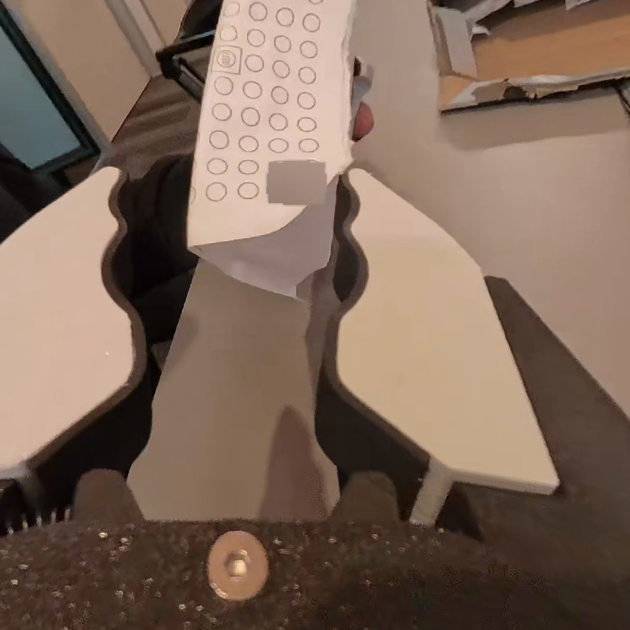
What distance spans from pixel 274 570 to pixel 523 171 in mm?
356

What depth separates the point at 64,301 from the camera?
8.0 cm

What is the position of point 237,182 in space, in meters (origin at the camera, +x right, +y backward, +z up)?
(-0.023, -0.139, 0.039)

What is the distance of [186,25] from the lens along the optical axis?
0.574 metres

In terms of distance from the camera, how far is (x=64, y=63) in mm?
2399

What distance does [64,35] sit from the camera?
240.8cm

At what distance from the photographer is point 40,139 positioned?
2.568ft

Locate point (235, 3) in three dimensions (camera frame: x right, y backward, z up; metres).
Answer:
(-0.025, -0.142, 0.098)

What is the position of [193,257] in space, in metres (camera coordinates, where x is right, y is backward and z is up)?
(-0.107, -0.427, 0.054)

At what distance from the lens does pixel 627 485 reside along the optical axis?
73mm

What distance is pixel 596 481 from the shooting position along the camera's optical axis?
2.86 inches

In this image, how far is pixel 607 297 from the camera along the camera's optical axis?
11.34 inches

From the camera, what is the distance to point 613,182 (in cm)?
33.0
